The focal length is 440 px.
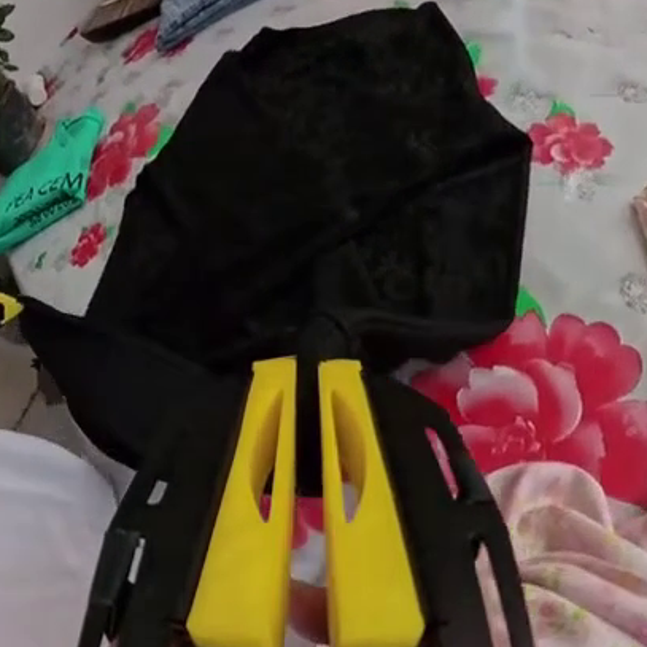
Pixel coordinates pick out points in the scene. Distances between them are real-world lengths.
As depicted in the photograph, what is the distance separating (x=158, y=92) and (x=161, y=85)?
0.03 m

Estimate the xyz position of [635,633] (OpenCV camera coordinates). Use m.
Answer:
(0.204, 0.186, 0.199)

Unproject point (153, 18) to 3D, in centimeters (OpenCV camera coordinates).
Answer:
(-47.8, -92.0, 110.3)

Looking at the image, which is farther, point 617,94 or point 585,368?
point 617,94

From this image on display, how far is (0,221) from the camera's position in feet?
2.82

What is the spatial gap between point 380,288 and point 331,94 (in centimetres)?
34.8

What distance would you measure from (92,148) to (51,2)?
3.243 ft

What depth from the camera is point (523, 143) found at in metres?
0.47

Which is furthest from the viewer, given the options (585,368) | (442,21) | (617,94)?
(442,21)

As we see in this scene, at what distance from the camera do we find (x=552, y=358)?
1.265 ft

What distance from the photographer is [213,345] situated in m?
0.54

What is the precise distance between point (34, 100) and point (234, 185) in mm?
1266

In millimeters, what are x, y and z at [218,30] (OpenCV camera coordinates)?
(-223, -672, 888)

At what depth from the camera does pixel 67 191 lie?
0.82 m

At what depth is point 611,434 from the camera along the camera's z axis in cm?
33.8

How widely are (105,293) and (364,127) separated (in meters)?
0.47

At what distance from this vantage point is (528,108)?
49.7cm

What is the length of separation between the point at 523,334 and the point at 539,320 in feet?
0.07

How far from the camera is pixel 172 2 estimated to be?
3.091 ft

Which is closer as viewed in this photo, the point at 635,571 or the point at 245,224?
the point at 635,571

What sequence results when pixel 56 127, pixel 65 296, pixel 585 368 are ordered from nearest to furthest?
pixel 585 368 → pixel 65 296 → pixel 56 127

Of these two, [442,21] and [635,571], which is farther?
[442,21]

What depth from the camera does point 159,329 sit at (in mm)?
587
